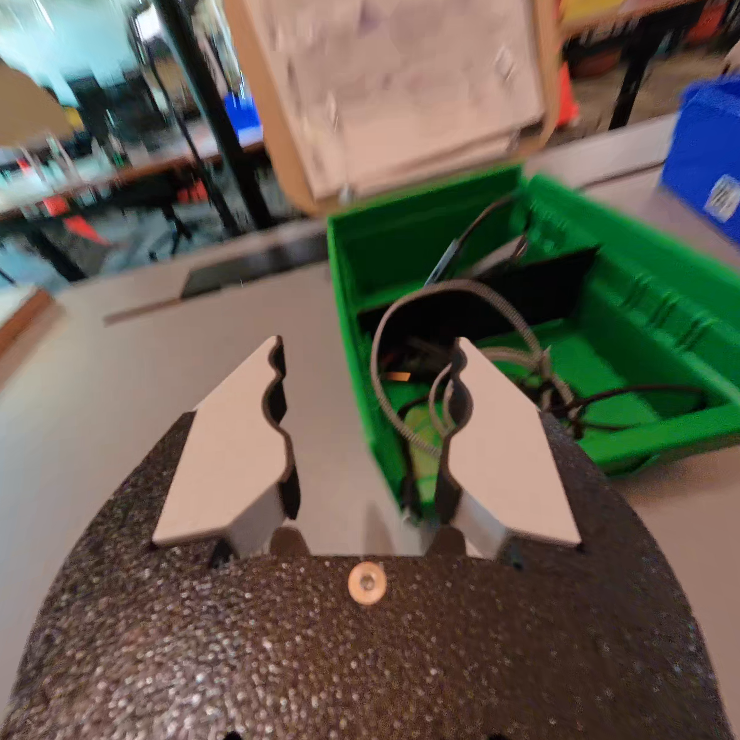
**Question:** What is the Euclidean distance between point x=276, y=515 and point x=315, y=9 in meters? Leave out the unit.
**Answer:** 0.464

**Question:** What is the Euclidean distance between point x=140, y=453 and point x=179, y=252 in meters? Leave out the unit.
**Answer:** 2.796

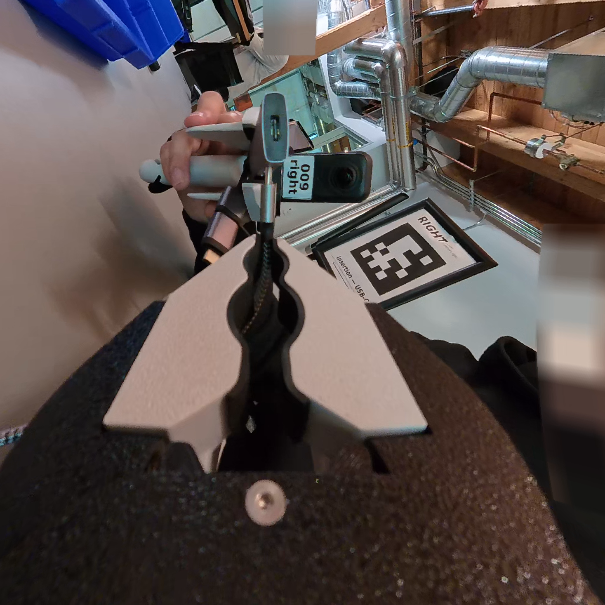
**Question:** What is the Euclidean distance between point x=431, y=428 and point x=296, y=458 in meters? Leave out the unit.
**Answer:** 0.278

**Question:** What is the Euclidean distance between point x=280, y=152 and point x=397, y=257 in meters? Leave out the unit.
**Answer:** 0.688

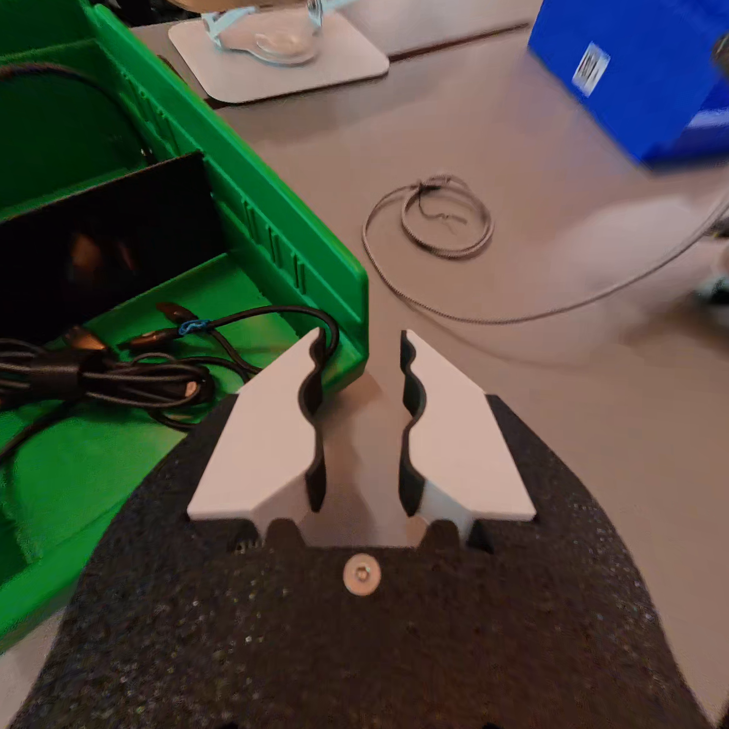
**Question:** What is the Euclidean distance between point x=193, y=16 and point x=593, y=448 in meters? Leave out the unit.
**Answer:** 2.660

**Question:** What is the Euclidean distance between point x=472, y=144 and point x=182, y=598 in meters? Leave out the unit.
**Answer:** 0.430

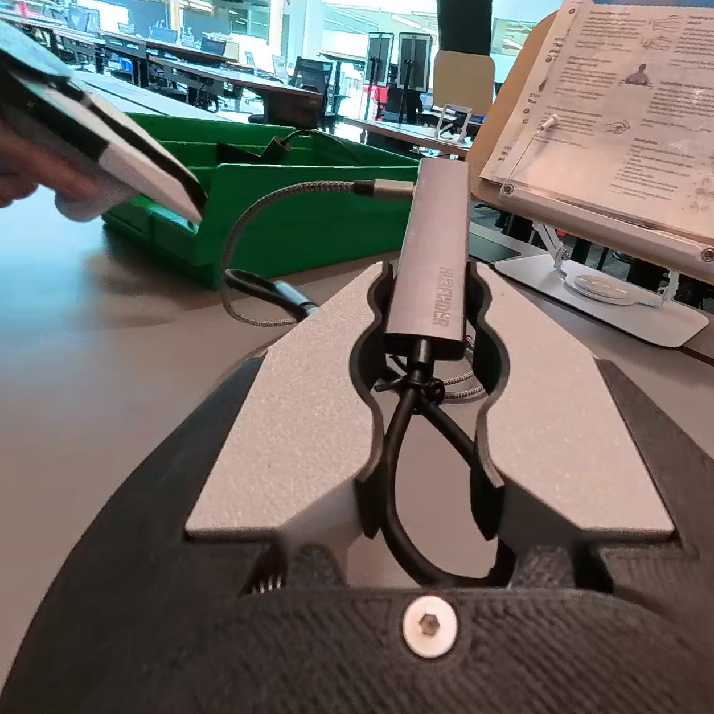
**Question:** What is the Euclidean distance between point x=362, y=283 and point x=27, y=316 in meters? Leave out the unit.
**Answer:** 0.289

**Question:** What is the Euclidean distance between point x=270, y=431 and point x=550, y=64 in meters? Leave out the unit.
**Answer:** 0.526

